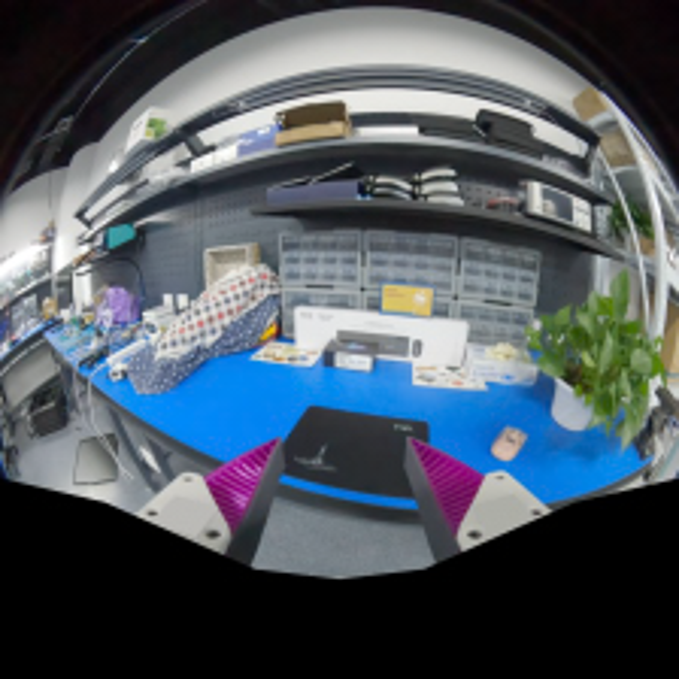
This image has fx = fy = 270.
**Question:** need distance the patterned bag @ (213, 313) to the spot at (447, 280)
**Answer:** I'd say 0.737 m.

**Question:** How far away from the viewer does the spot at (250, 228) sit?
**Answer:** The camera is 1.035 m from the spot at (250, 228).

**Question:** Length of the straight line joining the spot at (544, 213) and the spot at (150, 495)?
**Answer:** Estimated: 2.063 m.

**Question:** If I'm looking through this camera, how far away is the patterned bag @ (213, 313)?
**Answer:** The depth is 0.783 m.

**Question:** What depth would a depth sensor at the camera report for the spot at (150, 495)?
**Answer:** Roughly 0.986 m from the viewpoint.

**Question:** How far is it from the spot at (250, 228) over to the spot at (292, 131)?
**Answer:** Close to 0.502 m.

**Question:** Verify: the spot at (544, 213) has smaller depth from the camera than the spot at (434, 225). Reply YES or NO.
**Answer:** YES

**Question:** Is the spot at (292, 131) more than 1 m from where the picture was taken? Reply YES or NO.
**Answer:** NO

